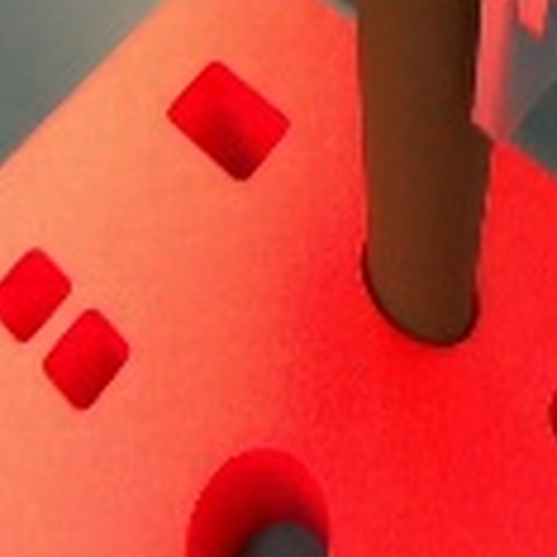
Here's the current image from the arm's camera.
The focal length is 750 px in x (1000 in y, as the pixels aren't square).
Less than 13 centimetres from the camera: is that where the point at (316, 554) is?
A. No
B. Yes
A
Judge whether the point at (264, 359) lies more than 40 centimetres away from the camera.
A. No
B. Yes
A
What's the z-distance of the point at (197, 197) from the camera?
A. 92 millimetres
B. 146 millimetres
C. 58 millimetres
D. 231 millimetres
D
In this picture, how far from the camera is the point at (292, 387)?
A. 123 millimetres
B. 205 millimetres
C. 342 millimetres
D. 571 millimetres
B
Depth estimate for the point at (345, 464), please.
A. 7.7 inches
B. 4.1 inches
A
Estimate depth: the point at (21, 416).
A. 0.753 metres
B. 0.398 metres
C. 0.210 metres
C
